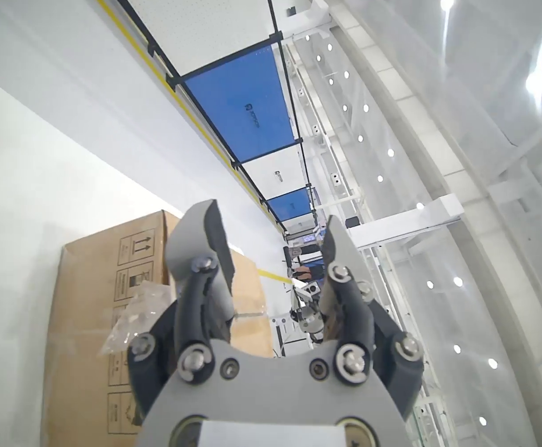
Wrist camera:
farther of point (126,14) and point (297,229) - Point (297,229)
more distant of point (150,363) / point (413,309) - Point (413,309)
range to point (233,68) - 2.1 m
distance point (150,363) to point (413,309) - 6.7 m
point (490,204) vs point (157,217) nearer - Point (157,217)
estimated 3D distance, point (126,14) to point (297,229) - 5.0 m
